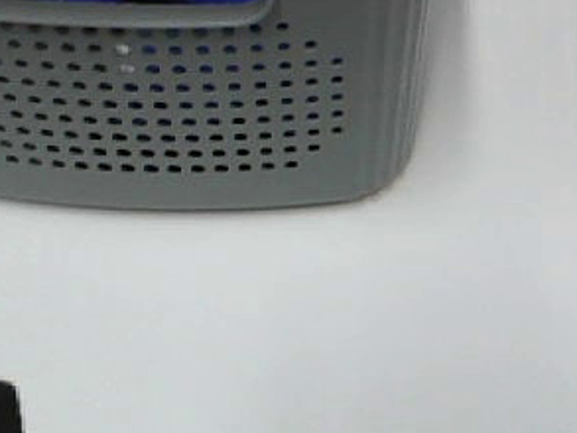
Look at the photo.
What's the z-distance of the spot at [282, 217] from the camera? Tell me briefly.
Roughly 0.459 metres from the viewpoint.

how far away is the spot at [550, 308] from the spot at [282, 217]
Tell me briefly.
Looks like 0.130 metres.

quick q: the spot at [410, 103] farther from cam than the spot at [158, 8]? Yes or no?
Yes

